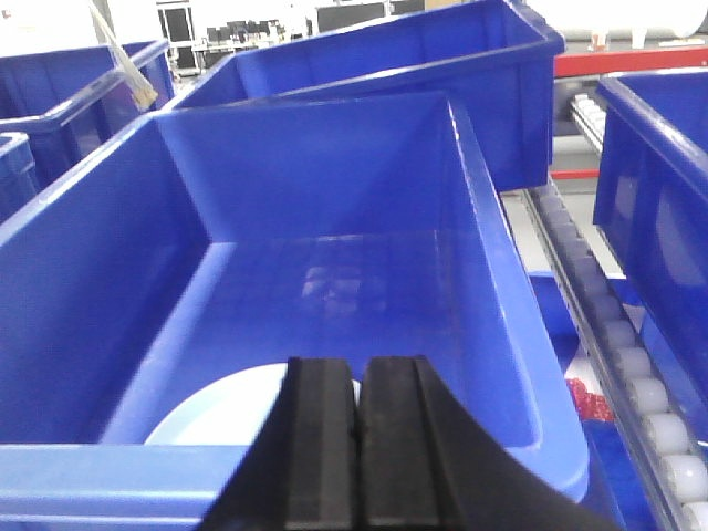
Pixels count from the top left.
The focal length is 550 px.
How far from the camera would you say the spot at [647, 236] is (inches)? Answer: 19.4 inches
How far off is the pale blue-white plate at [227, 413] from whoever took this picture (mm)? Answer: 399 millimetres
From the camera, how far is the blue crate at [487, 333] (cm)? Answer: 31.0 centimetres
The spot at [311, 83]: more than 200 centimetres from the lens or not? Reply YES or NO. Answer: NO
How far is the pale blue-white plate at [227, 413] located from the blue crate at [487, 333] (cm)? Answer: 20.3 centimetres
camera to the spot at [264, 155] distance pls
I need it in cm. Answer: 63.5 centimetres
